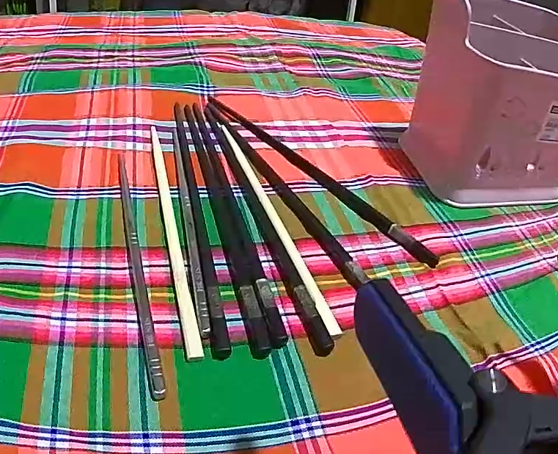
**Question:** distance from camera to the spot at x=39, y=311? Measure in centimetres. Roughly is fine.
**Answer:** Roughly 19 cm from the viewpoint.

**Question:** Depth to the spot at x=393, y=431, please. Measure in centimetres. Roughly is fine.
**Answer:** Somewhere near 18 cm.

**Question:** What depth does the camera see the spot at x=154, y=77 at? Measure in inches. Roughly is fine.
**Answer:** 15 in from the camera.

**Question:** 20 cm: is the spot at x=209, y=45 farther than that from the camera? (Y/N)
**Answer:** Y

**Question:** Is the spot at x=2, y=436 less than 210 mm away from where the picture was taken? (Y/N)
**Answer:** Y

